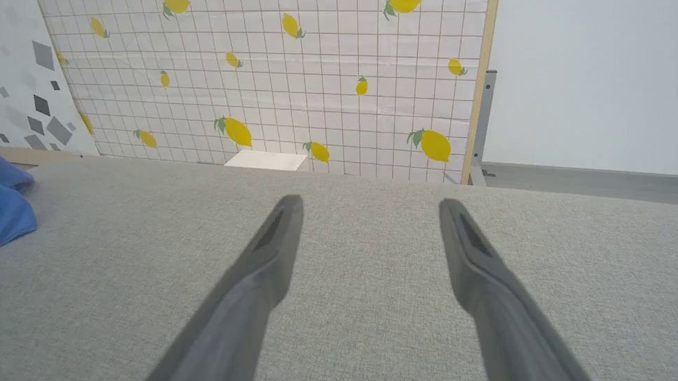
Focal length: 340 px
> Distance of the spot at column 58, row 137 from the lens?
115 cm
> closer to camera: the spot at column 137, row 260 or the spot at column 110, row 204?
the spot at column 137, row 260
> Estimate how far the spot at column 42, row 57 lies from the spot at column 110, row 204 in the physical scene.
93 cm
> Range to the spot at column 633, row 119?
82 cm
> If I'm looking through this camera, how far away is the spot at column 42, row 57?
98 cm
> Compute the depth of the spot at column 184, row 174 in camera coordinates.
45 cm
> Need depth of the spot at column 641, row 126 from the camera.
82 cm
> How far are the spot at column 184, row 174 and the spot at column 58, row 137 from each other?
102 cm
